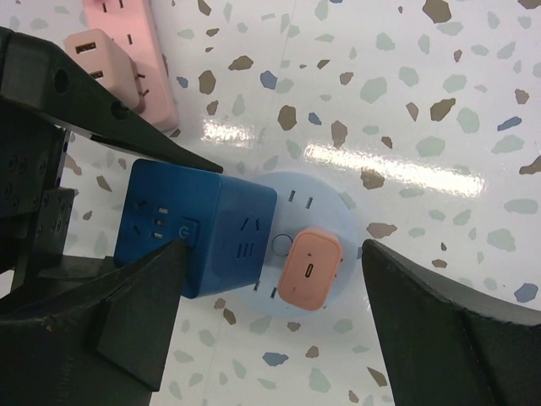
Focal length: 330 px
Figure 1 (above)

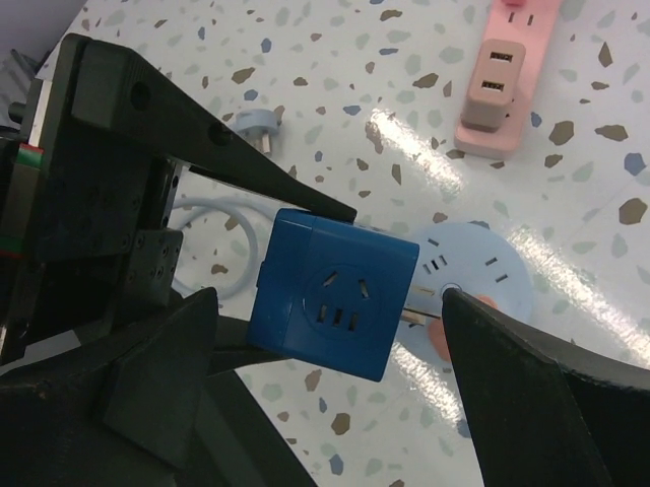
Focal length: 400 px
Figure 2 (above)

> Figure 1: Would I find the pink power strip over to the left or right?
left
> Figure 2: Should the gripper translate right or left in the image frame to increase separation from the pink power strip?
left
